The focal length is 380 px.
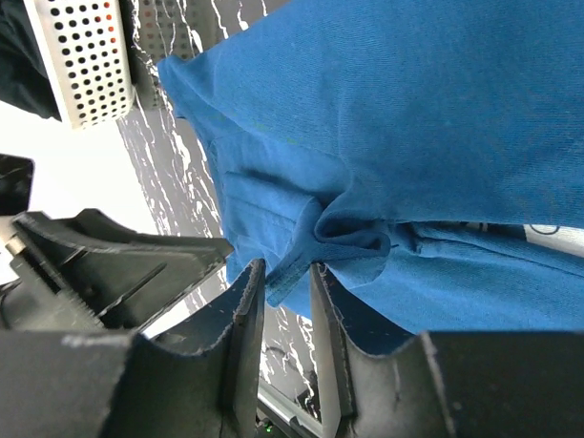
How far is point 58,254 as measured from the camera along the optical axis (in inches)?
8.84

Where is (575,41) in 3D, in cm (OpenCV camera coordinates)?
(8.0, -5.0, 10.4)

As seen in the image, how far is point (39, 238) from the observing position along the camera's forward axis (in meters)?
0.223

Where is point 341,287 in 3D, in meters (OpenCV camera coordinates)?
(0.015, 0.021, 0.112)

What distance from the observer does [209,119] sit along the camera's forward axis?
279mm

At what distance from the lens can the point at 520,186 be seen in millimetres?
128

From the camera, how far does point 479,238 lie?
15.0 cm

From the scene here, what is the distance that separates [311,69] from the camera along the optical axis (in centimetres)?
16.9

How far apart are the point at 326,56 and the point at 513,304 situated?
0.129 m

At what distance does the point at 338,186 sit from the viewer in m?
0.194

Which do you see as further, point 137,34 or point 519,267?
point 137,34

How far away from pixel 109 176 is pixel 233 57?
0.466 metres

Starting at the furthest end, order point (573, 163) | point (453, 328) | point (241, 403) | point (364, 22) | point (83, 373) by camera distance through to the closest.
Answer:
1. point (453, 328)
2. point (364, 22)
3. point (573, 163)
4. point (241, 403)
5. point (83, 373)

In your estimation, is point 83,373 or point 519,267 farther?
point 519,267

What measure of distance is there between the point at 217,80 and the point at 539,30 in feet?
0.572

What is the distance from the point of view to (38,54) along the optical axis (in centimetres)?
38.0

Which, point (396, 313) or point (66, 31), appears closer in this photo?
point (396, 313)

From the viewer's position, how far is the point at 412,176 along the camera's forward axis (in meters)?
0.148

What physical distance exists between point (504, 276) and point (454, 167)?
5.1 cm

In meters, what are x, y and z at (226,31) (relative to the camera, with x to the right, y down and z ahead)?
(-0.044, -0.127, 0.251)

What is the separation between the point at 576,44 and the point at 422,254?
0.096 m

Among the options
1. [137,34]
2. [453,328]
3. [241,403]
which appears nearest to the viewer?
[241,403]
